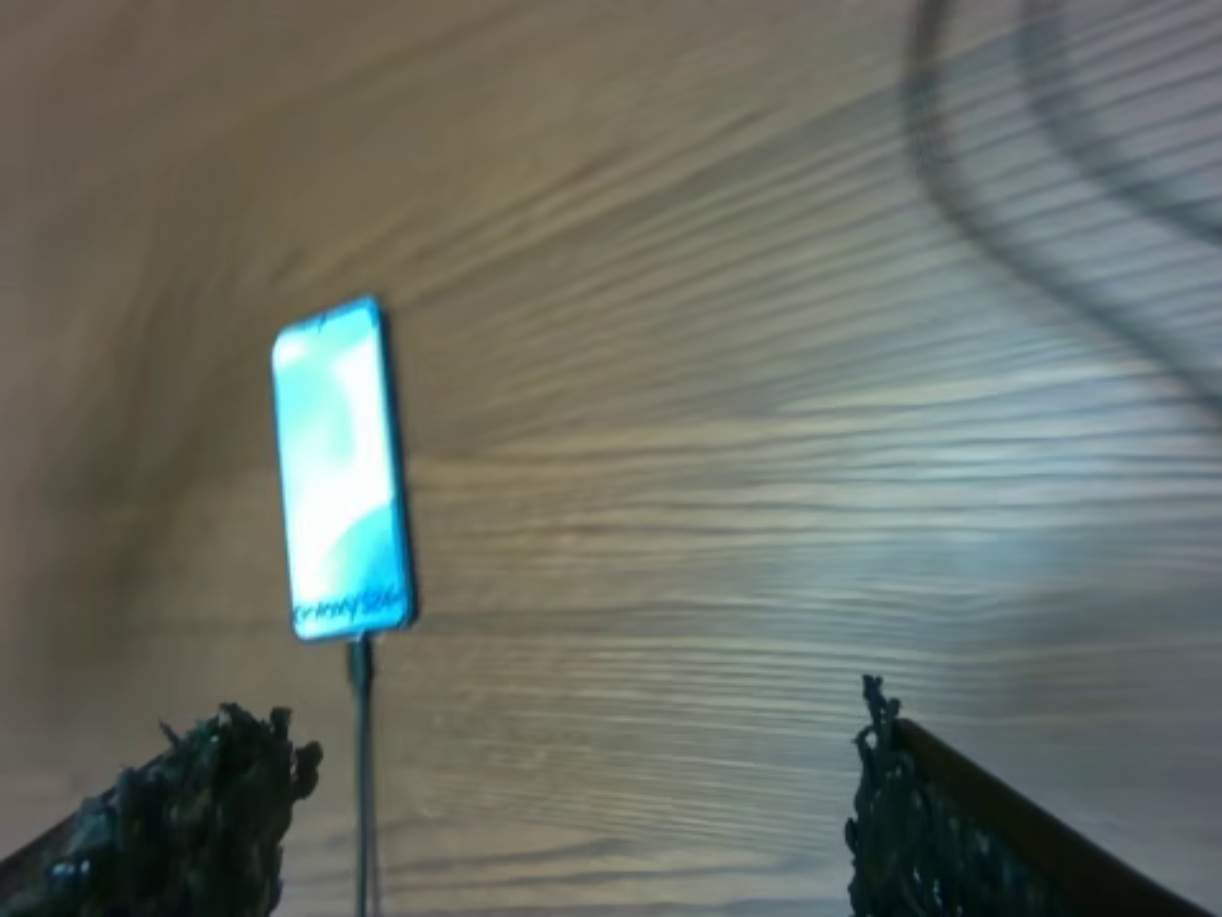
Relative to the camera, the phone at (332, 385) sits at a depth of 41 centimetres.
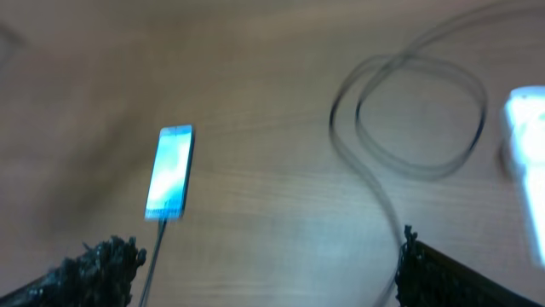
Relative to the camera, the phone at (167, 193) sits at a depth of 48 centimetres.
